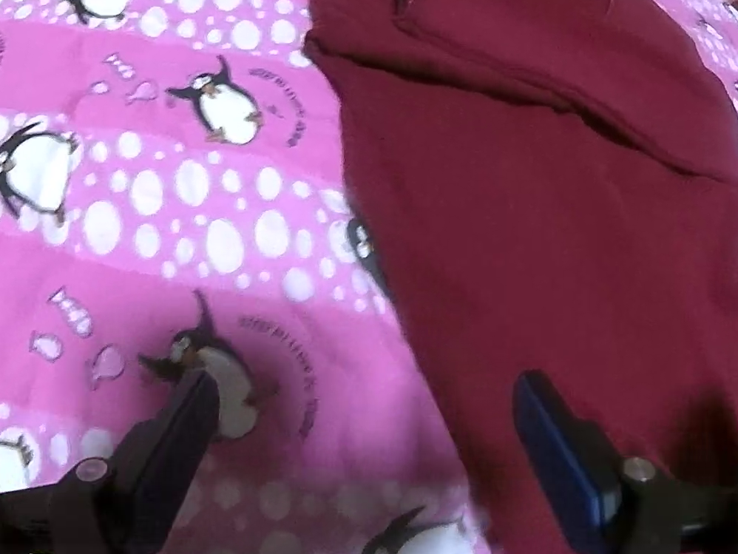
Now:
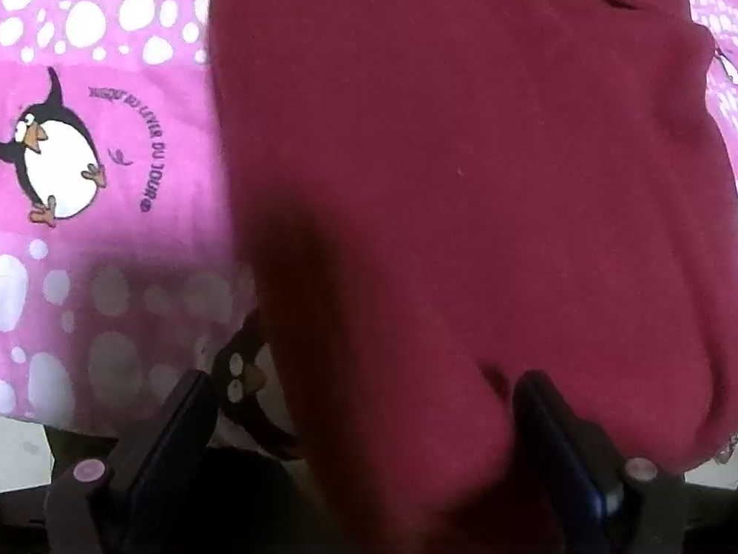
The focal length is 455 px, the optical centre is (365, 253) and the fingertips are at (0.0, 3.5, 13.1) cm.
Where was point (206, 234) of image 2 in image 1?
[354, 456]
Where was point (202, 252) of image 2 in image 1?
[351, 470]
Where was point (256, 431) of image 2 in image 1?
out of view
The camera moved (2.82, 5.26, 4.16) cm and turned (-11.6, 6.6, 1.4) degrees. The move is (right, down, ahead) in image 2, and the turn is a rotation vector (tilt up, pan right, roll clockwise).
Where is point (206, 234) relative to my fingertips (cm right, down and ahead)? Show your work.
Match in image 1: (354, 456)
Lens distortion: too large to triangulate
Depth ≈ 14.2 cm
Right of the camera ≈ -5.2 cm
Down from the camera ≈ -0.6 cm
Offset = (right, down, depth) − fingertips = (-5.2, -0.6, 14.2) − (0.0, 3.5, 13.1) = (-5.2, -4.1, 1.1) cm
Would the fingertips close on that exact spot? no
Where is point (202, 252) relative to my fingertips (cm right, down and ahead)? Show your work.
Match in image 1: (351, 470)
Lens distortion: too large to triangulate
Depth ≈ 14.0 cm
Right of the camera ≈ -5.2 cm
Down from the camera ≈ 0.0 cm
Offset = (right, down, depth) − fingertips = (-5.2, 0.0, 14.0) − (0.0, 3.5, 13.1) = (-5.2, -3.5, 0.9) cm
Would the fingertips close on that exact spot? no
